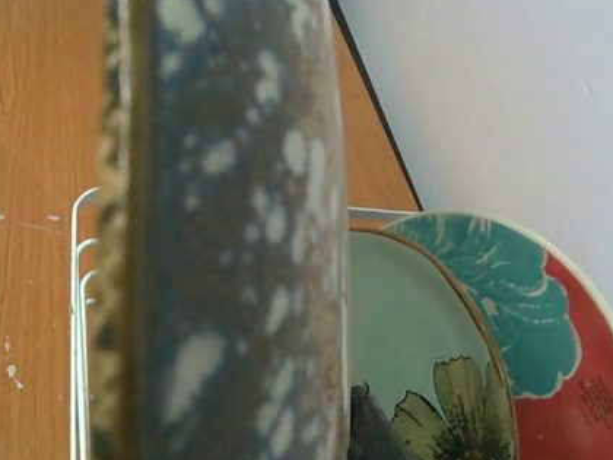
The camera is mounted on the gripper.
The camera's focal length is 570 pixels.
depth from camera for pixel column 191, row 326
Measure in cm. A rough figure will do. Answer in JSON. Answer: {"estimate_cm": 5}
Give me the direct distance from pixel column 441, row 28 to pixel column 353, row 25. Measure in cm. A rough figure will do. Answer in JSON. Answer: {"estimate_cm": 19}
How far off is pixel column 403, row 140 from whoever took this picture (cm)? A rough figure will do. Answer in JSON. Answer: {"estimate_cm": 63}
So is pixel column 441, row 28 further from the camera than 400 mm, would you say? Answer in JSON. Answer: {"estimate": true}
